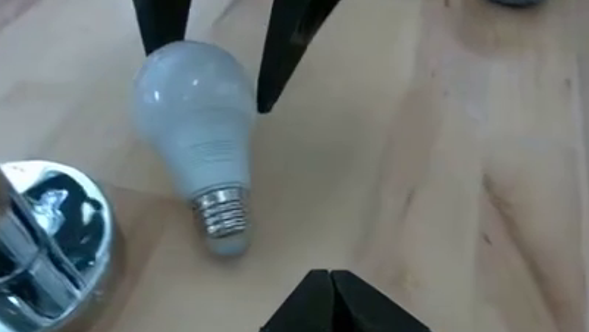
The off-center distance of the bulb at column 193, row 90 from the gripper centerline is 5.0 cm left.
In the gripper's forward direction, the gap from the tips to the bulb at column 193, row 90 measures 10.7 cm.
